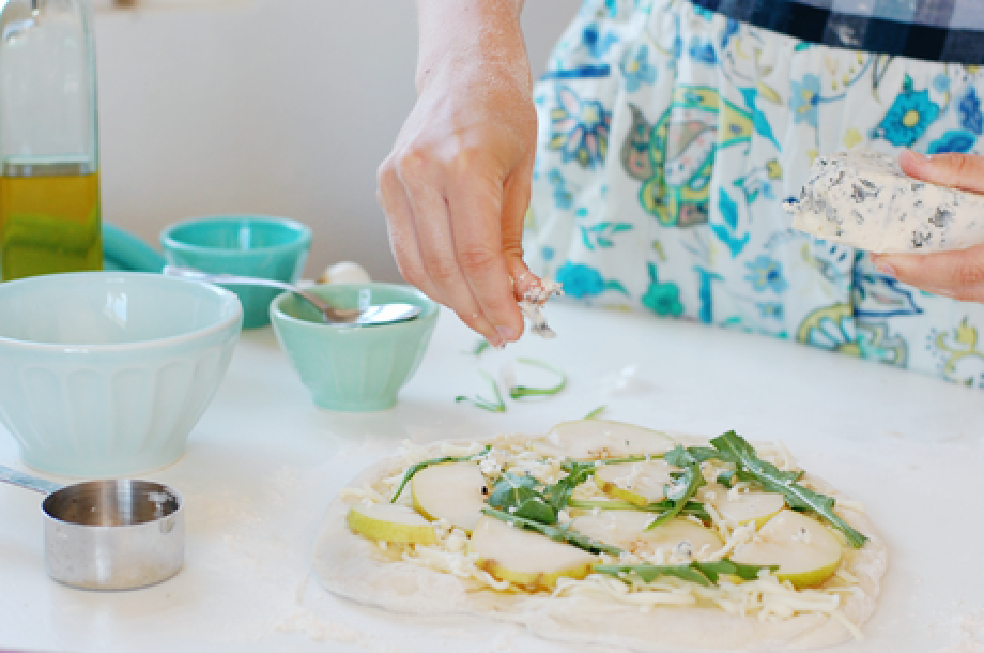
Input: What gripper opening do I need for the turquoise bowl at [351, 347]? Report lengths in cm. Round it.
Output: roughly 9 centimetres
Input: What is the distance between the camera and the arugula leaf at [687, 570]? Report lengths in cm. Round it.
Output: roughly 73 centimetres
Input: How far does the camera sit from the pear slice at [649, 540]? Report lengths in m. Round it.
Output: roughly 0.77 metres
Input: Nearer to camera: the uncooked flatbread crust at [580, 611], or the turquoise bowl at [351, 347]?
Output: the uncooked flatbread crust
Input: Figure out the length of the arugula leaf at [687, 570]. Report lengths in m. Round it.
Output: roughly 0.09 metres
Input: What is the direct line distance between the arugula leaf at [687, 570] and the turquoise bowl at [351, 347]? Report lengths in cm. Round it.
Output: roughly 29 centimetres
